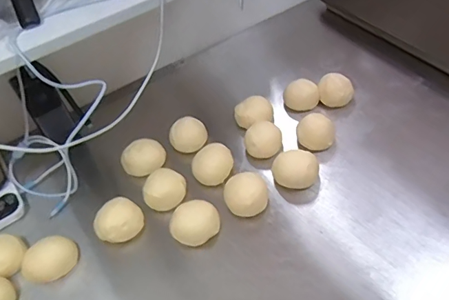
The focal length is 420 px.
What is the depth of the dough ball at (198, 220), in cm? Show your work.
Opposite edges: (169, 223), (220, 223)
Physical size ≈ 7.0 cm
Apparent size = 220 - 169 = 51 px
Depth = focal length · physical size / apparent size = 420 · 7.0 / 51 = 57.6 cm
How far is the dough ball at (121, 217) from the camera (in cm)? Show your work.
Opposite edges: (93, 220), (144, 220)
Physical size ≈ 7.1 cm
Apparent size = 144 - 93 = 51 px
Depth = focal length · physical size / apparent size = 420 · 7.1 / 51 = 58.5 cm
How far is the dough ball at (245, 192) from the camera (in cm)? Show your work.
Opposite edges: (223, 194), (268, 194)
Physical size ≈ 6.6 cm
Apparent size = 268 - 223 = 45 px
Depth = focal length · physical size / apparent size = 420 · 6.6 / 45 = 61.6 cm
